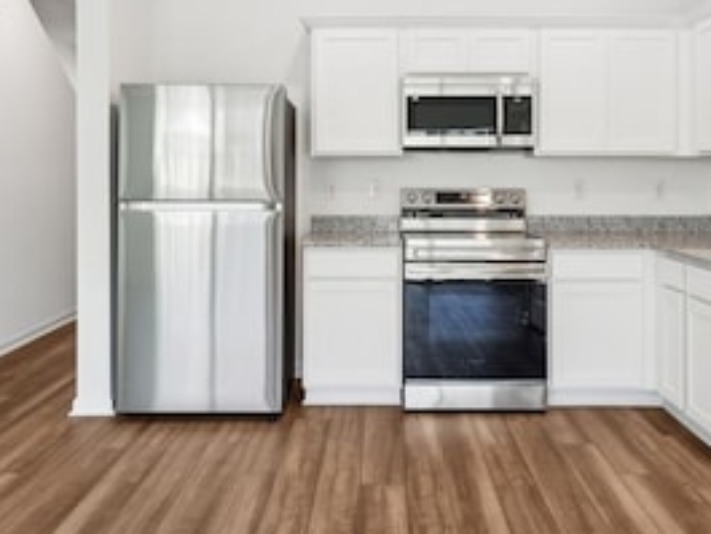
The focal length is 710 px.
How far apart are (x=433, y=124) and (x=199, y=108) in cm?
131

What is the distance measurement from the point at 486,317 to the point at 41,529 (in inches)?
88.3

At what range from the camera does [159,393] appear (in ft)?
12.6

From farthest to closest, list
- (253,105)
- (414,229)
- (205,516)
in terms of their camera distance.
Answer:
1. (414,229)
2. (253,105)
3. (205,516)

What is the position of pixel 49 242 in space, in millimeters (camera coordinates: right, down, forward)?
(-2435, -246, 5778)

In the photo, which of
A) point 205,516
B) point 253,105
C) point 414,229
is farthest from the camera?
point 414,229

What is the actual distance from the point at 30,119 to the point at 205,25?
6.13 feet

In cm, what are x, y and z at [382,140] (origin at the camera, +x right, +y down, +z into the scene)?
(16, -76, 404)

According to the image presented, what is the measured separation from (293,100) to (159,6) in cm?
104

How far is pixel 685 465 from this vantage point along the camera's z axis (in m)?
3.24

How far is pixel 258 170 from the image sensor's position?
3.66 metres

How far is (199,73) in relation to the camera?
14.3 ft

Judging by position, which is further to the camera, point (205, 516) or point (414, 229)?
point (414, 229)

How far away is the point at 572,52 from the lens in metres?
3.93

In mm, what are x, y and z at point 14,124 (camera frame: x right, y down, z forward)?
(-2465, -1069, 5111)

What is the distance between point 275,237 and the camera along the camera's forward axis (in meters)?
3.72

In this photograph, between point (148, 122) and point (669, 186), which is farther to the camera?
point (669, 186)

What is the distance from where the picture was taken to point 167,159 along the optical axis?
3668 millimetres

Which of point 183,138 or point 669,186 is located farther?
point 669,186

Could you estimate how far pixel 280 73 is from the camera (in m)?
4.32

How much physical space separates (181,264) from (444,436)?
158 cm

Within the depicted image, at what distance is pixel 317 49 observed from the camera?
3.96 m

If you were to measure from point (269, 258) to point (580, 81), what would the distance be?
2046 millimetres
